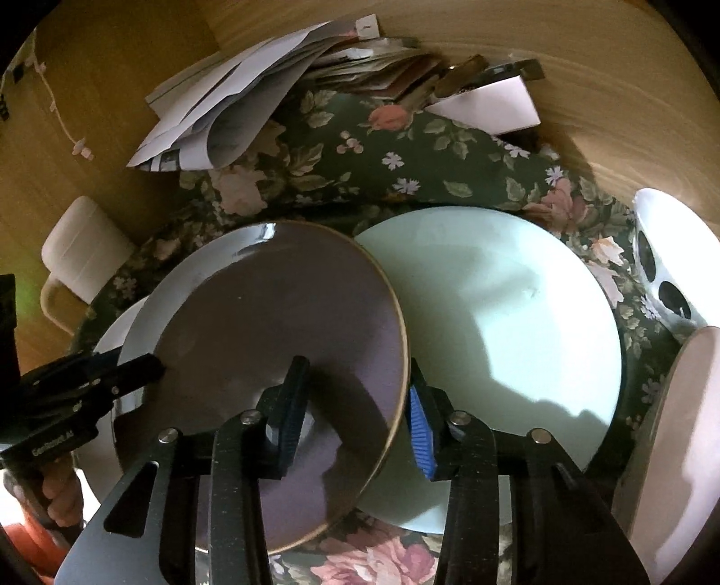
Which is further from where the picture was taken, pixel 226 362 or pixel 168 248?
pixel 168 248

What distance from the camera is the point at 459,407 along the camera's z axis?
0.12 meters

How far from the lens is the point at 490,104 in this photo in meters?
0.12

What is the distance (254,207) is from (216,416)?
152 mm

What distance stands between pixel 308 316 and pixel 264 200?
0.333 feet

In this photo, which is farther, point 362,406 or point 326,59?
point 326,59

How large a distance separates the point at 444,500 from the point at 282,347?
112mm

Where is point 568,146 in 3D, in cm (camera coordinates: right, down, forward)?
(18.1, -12.8, 15.3)

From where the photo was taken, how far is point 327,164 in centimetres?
15.3

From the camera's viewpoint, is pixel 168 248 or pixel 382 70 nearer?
pixel 382 70

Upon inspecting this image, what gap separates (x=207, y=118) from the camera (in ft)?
0.32

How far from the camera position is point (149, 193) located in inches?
9.05

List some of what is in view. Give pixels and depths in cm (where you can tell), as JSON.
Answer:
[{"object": "pinkish dish", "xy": [674, 433]}, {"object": "pale green plate", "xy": [504, 324], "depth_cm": 13.5}]

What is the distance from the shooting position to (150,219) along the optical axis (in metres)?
0.24

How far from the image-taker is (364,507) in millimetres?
98

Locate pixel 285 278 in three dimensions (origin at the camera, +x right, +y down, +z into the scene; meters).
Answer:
(-0.041, -0.012, 0.165)

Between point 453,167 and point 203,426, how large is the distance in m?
0.20

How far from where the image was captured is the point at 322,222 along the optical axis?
21.1 centimetres
